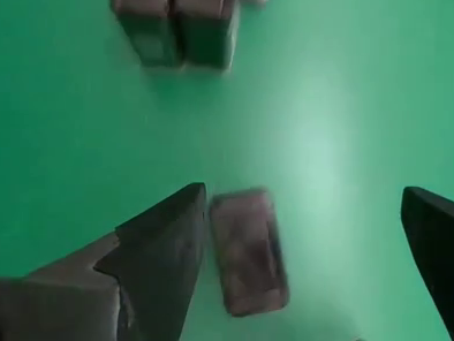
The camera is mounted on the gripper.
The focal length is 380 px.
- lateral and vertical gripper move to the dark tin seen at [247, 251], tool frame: left by 2.3 cm and down by 5.4 cm
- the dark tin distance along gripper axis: 4.6 cm
